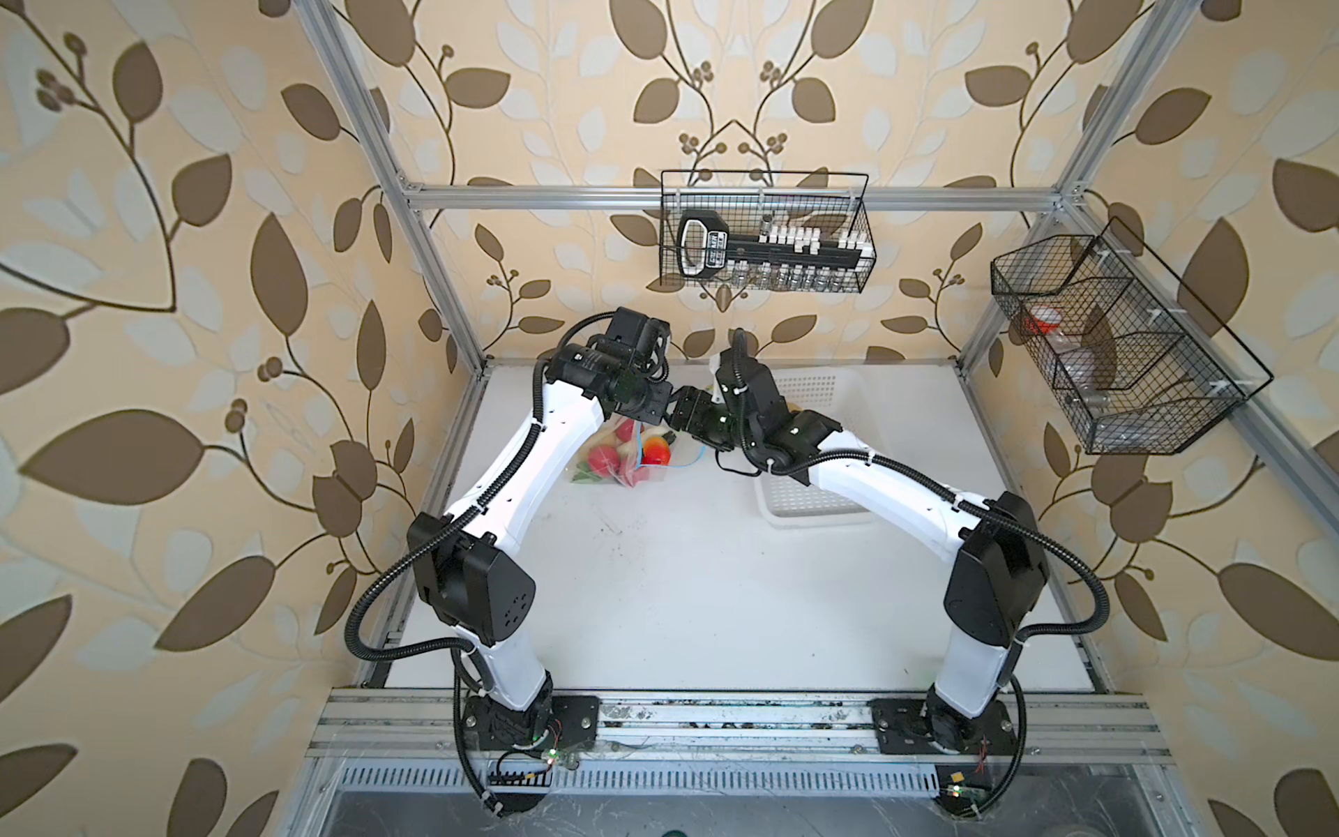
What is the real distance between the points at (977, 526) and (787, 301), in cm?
74.4
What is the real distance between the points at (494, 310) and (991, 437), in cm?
114.9
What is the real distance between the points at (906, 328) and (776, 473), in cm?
76.4
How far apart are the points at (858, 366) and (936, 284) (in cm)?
24.9
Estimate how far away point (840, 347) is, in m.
1.23
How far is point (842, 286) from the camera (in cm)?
90.0
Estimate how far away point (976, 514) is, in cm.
47.7
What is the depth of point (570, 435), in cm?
52.2
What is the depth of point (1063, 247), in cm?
93.6
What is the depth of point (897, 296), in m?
1.12
